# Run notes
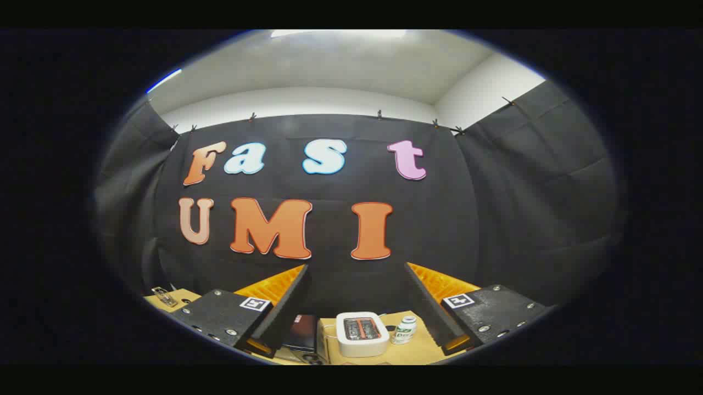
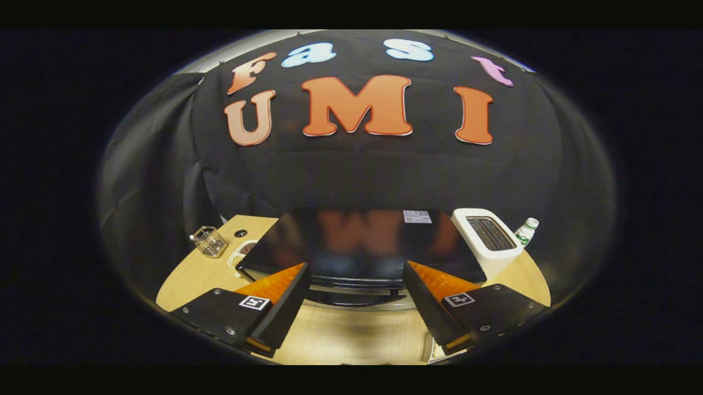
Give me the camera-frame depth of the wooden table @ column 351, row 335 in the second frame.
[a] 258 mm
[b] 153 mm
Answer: a
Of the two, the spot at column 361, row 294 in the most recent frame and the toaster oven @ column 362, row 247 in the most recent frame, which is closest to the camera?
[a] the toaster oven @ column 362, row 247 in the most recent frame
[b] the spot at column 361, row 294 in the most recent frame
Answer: b
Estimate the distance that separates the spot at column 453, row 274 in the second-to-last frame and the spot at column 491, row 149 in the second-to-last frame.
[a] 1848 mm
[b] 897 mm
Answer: b
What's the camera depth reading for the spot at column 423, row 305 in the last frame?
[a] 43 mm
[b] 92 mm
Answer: b
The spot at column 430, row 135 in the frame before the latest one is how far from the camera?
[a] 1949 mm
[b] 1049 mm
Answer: b
